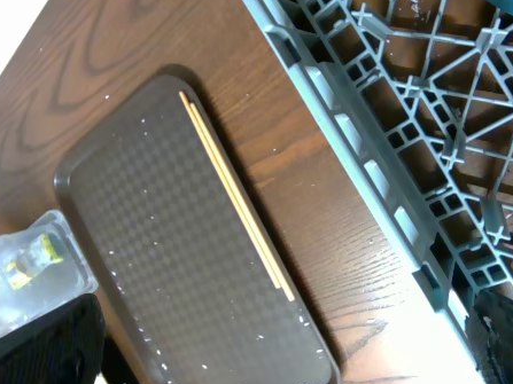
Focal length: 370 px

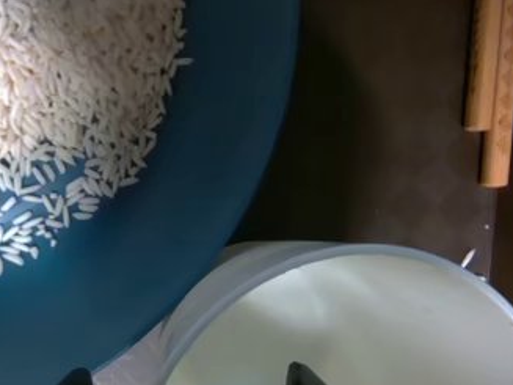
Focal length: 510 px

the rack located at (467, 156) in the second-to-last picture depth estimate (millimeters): 289
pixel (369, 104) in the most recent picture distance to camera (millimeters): 175
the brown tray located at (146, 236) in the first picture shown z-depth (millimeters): 497
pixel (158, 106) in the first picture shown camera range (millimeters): 434
